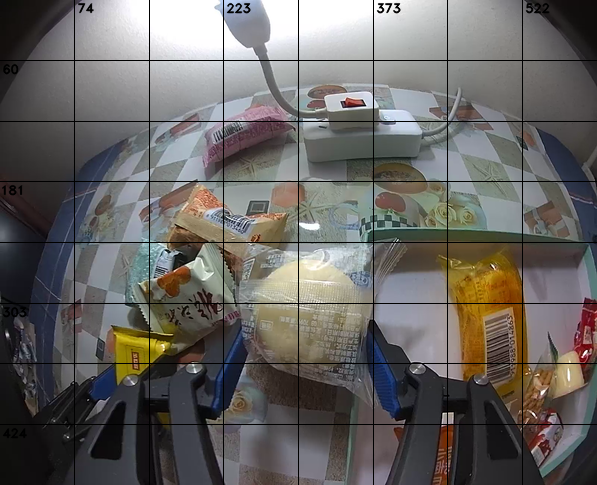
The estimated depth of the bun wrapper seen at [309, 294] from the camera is 10.2 cm.
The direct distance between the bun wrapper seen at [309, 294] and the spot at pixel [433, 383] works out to 6.5 cm.
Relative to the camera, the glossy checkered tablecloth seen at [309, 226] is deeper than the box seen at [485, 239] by 5.6 cm.
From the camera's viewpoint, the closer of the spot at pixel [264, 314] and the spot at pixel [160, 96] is the spot at pixel [264, 314].
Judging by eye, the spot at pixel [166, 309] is 14.7 cm from the camera.
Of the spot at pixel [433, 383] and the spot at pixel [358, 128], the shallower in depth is the spot at pixel [433, 383].
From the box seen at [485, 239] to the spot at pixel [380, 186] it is 10.2 cm.
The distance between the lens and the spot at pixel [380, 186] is 18.8 cm.
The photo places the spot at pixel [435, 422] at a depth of 4.7 cm.
